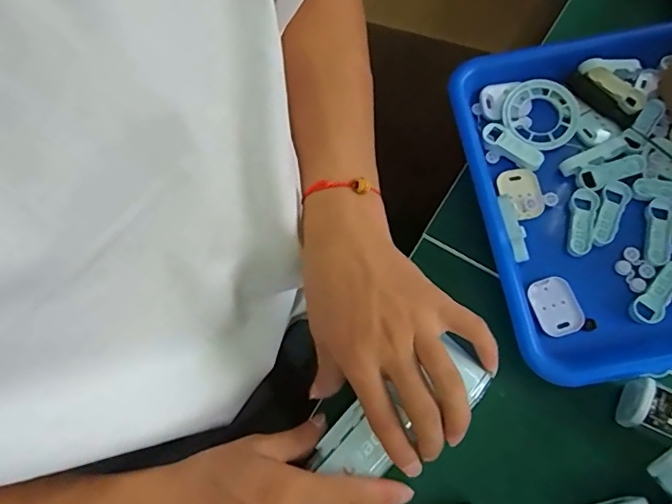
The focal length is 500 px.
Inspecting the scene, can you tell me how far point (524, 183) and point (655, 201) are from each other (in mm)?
90

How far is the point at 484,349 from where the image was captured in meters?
0.291

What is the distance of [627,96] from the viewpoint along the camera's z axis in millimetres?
383

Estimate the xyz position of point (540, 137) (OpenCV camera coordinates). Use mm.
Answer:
(158, -88, 384)

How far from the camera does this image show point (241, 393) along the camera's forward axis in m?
0.341

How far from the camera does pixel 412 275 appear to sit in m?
0.292

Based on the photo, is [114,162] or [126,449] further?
[126,449]

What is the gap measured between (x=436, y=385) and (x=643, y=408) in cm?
13.3

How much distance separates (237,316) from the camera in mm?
344

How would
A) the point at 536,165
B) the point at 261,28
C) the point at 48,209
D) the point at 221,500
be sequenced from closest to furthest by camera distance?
the point at 48,209 → the point at 261,28 → the point at 221,500 → the point at 536,165

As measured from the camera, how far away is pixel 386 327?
272 mm

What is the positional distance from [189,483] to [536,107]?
0.366 metres

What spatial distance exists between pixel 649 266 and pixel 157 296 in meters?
0.322

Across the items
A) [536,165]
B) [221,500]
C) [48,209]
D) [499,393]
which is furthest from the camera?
[536,165]

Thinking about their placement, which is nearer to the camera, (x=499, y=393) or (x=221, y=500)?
(x=221, y=500)

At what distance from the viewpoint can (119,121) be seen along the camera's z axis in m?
0.189

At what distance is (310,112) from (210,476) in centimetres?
22.0

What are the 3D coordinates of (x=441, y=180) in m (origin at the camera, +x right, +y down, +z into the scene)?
(0.173, -0.118, 0.817)

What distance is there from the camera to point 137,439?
0.292m

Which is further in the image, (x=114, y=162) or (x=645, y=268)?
(x=645, y=268)

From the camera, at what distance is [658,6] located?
42.4 centimetres

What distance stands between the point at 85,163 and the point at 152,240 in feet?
0.187

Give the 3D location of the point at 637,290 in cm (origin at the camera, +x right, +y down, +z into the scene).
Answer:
(20.7, 2.7, 34.2)
